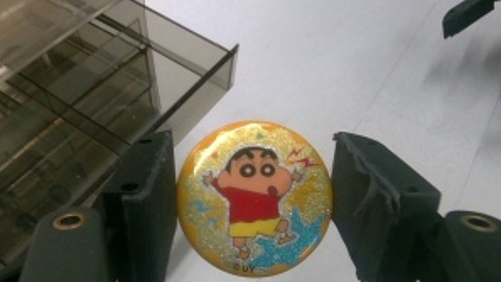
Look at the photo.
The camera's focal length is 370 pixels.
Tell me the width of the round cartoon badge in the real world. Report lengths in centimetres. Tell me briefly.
3.9 cm, roughly.

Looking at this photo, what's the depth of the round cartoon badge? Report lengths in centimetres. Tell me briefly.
Looks like 9.2 cm.

